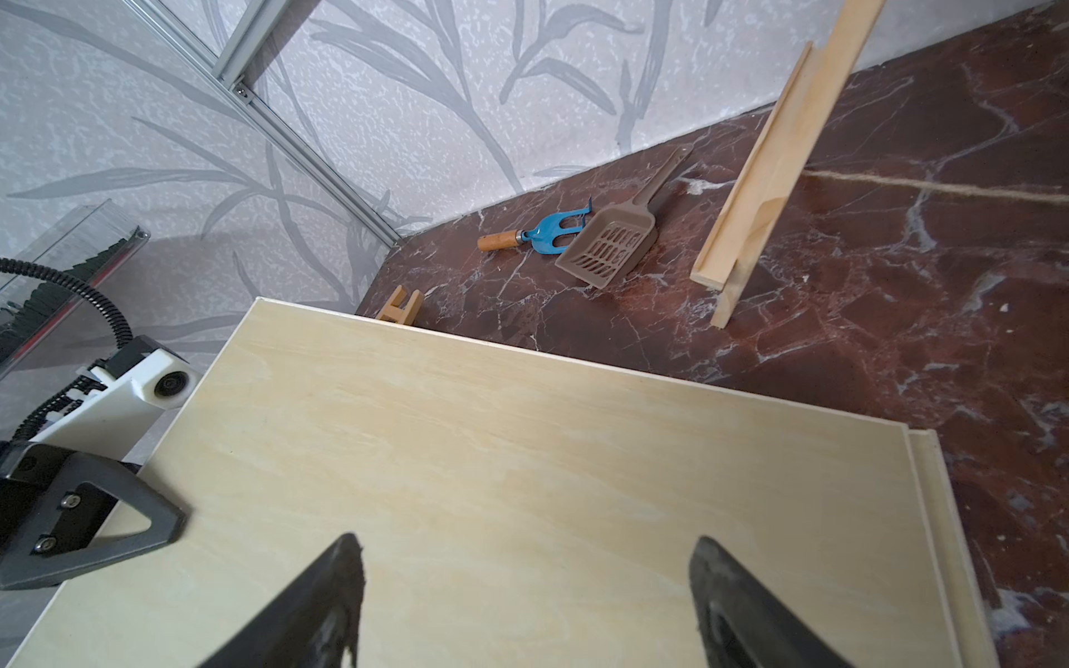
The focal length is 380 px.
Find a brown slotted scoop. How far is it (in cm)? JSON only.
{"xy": [618, 235], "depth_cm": 44.3}
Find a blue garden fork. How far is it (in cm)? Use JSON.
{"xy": [540, 237], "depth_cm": 52.8}
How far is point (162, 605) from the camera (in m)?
0.209
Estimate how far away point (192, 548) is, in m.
0.221
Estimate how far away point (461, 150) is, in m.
0.658
